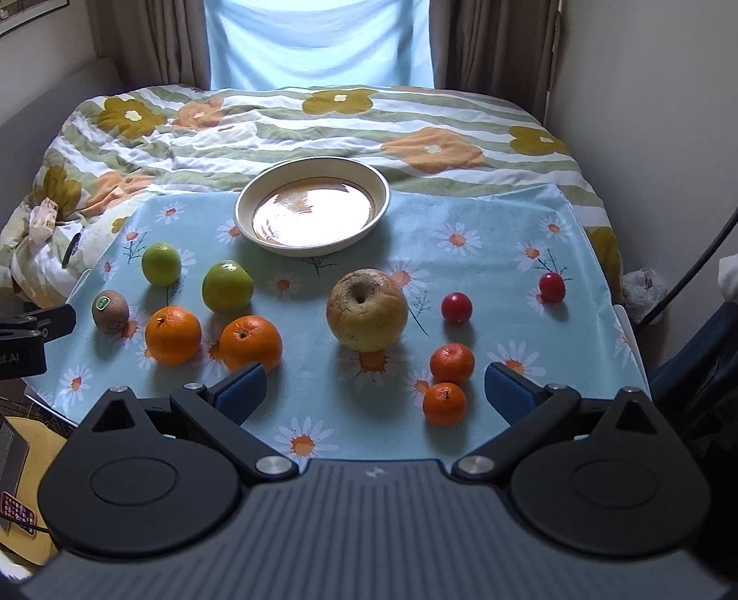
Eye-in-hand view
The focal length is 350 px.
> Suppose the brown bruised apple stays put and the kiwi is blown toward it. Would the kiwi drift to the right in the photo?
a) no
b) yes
b
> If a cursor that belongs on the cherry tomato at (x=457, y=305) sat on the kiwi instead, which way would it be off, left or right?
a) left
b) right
a
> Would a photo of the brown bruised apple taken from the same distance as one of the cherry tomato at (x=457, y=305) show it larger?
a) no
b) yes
b
